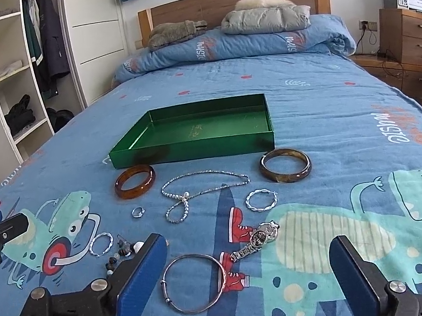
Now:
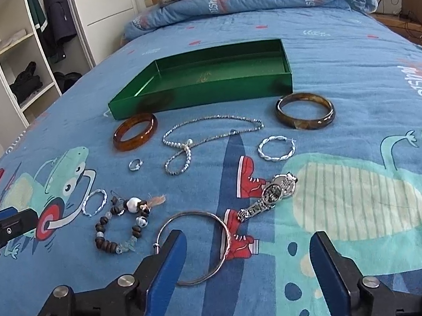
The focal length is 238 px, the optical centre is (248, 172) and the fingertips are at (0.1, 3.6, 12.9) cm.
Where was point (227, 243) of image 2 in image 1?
[223, 279]
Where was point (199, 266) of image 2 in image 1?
[200, 298]
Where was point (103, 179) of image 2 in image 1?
[108, 223]
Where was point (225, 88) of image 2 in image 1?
[215, 144]
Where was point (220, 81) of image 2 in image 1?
[210, 138]
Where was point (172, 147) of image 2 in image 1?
[171, 198]
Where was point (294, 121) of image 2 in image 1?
[276, 175]
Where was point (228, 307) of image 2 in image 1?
out of view
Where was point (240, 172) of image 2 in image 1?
[231, 221]
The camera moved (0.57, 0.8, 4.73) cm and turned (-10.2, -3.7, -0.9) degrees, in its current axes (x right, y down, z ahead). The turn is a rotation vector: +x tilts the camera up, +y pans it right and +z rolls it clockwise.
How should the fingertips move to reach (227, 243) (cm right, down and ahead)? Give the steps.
Match in image 1: (223, 279)
Lens distortion: too large to triangulate
Depth by eye ≈ 18.1 cm
Right of the camera ≈ -1.7 cm
Down from the camera ≈ 5.6 cm
Offset = (right, down, depth) - fingertips = (-1.7, 5.6, 18.1) - (0.1, 3.6, 12.9) = (-1.8, 2.0, 5.2) cm
Would the fingertips close on that exact spot? no
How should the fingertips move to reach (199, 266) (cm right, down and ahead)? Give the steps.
Match in image 1: (200, 298)
Lens distortion: too large to triangulate
Depth by eye ≈ 17.4 cm
Right of the camera ≈ -3.9 cm
Down from the camera ≈ 7.5 cm
Offset = (right, down, depth) - fingertips = (-3.9, 7.5, 17.4) - (0.1, 3.6, 12.9) = (-4.0, 3.9, 4.5) cm
Would the fingertips close on that exact spot? no
